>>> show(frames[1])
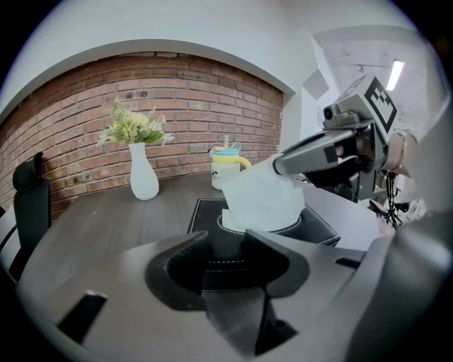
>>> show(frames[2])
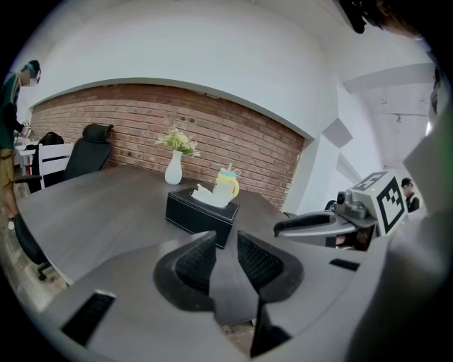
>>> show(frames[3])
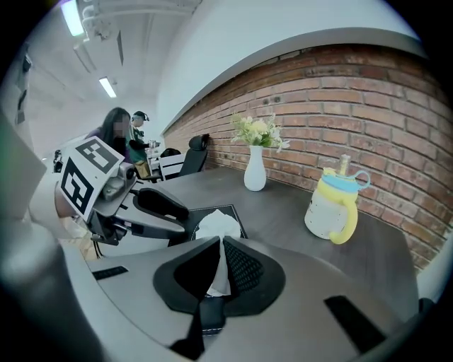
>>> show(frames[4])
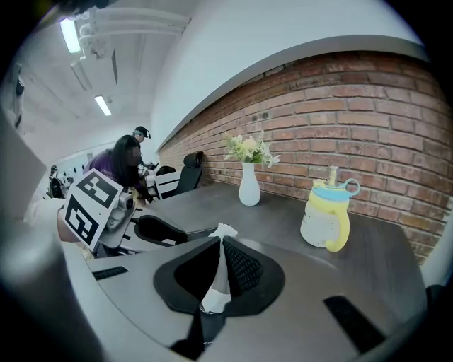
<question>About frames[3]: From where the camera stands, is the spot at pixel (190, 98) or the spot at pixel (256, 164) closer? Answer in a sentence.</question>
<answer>Of the spot at pixel (190, 98) and the spot at pixel (256, 164), the lower depth value goes to the spot at pixel (256, 164).</answer>
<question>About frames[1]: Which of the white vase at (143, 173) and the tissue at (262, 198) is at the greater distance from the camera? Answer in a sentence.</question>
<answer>Between the white vase at (143, 173) and the tissue at (262, 198), the one lying at greater depth is the white vase.</answer>
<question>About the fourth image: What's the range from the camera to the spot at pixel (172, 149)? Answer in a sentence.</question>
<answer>The scene depth at the spot at pixel (172, 149) is 2.03 metres.</answer>
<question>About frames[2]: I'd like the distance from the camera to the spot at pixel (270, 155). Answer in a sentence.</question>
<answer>From where the picture was taken, the spot at pixel (270, 155) is about 0.91 metres away.</answer>
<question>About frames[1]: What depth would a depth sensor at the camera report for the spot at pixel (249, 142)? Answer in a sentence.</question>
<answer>The picture puts the spot at pixel (249, 142) at a depth of 0.76 metres.</answer>
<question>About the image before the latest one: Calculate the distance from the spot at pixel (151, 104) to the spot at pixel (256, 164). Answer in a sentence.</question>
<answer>The distance separating the spot at pixel (151, 104) and the spot at pixel (256, 164) is roughly 4.89 metres.</answer>
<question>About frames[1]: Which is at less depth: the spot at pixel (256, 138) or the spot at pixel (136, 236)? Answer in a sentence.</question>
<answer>Comparing the spot at pixel (256, 138) and the spot at pixel (136, 236), the smaller distance from the camera belongs to the spot at pixel (136, 236).</answer>
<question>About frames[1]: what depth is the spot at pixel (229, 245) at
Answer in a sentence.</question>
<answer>The range from the camera to the spot at pixel (229, 245) is 0.11 metres.</answer>
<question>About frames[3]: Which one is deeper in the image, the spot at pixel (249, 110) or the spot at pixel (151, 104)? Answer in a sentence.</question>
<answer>Comparing the spot at pixel (151, 104) with the spot at pixel (249, 110), the object at greater depth is the spot at pixel (151, 104).</answer>
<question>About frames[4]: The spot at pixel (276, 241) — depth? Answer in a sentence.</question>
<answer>The z-distance from the camera to the spot at pixel (276, 241) is 0.28 metres.</answer>
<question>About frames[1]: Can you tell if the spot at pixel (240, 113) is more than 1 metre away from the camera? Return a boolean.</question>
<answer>False</answer>
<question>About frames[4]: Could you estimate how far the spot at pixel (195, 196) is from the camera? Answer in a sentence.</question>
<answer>The spot at pixel (195, 196) appears at a camera distance of 0.71 metres.</answer>
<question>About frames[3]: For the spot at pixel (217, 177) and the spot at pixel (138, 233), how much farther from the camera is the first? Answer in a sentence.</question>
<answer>The offset in depth of the spot at pixel (217, 177) relative to the spot at pixel (138, 233) is 0.58 metres.</answer>
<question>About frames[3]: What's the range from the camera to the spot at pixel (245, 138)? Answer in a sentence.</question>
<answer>Along the camera's viewing axis, the spot at pixel (245, 138) is 0.44 metres out.</answer>
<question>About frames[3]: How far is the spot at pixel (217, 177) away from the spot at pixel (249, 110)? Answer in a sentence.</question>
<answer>The spot at pixel (217, 177) and the spot at pixel (249, 110) are 0.49 metres apart.</answer>
